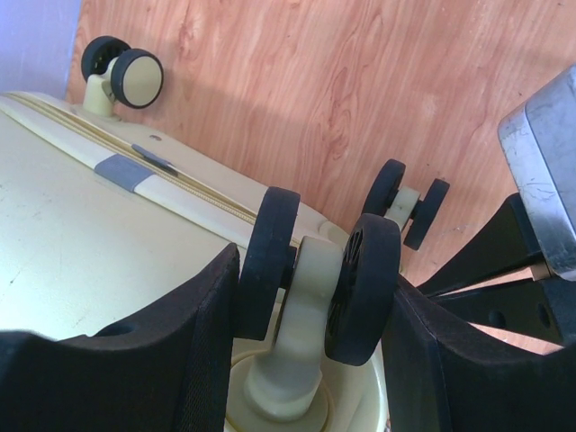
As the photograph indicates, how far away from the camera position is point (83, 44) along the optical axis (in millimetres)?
467

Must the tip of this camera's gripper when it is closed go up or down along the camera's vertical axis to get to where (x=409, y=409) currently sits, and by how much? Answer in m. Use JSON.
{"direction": "down", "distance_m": 0.022}

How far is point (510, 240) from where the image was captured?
0.437 feet

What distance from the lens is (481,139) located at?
30.9 cm

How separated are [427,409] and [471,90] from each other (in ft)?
0.997

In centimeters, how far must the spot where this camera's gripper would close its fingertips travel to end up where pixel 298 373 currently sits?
3.9

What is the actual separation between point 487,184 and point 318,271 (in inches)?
9.76

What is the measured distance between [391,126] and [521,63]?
11.2cm

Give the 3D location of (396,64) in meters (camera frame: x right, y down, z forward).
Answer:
(0.094, -0.131, 0.330)

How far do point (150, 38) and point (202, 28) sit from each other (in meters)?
0.065

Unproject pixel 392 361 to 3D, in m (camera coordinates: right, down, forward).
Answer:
(0.028, 0.039, 0.102)

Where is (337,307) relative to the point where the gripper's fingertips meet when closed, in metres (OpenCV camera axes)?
(0.004, 0.010, -0.022)

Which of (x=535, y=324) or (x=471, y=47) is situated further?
(x=471, y=47)

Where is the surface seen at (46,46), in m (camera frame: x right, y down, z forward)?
(-0.268, -0.189, 0.456)

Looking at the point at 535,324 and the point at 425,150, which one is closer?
the point at 535,324

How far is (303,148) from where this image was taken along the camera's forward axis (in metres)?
0.373

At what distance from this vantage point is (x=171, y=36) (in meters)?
0.419

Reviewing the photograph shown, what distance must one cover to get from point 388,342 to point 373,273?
0.020 m

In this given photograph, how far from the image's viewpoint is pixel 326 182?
36.8 centimetres

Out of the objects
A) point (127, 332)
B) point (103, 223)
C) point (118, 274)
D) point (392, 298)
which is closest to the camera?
point (127, 332)

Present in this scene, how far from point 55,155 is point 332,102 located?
22.3 cm

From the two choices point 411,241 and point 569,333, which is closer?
point 569,333

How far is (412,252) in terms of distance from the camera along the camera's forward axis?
1.123 feet

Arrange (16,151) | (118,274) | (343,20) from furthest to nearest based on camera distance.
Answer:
(343,20) > (16,151) > (118,274)

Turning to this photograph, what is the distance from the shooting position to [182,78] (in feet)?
1.374

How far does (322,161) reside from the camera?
367 millimetres

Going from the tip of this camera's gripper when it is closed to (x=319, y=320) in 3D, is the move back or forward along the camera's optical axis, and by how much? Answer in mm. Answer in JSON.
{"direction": "back", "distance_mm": 23}
